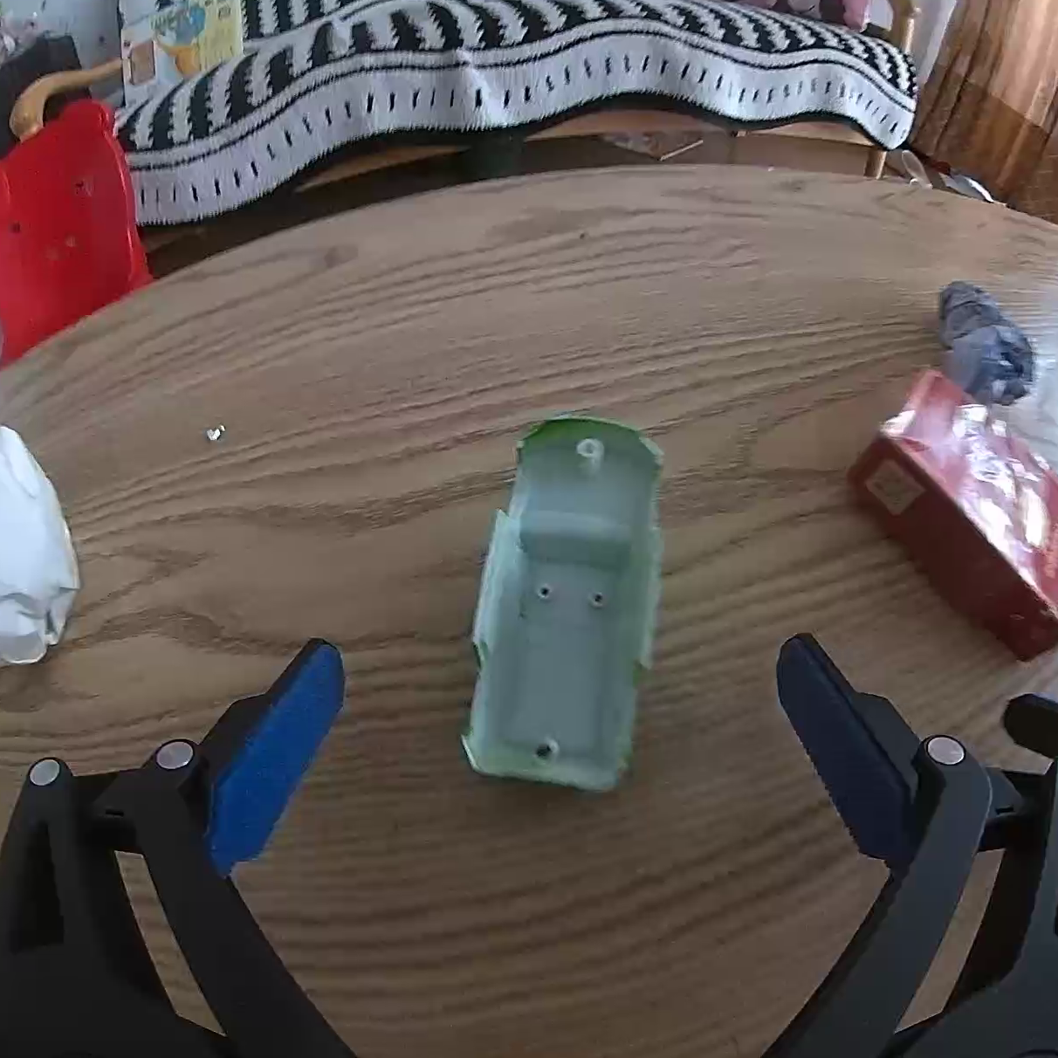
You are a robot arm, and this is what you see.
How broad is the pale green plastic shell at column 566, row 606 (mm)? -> 37 millimetres.
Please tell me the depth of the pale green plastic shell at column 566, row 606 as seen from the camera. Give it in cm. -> 11.2 centimetres.
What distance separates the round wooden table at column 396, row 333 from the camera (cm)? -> 18.5 centimetres.
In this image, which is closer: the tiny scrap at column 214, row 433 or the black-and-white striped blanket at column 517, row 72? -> The tiny scrap.
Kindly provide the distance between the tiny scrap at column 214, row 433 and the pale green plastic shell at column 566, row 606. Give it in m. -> 0.141 metres.
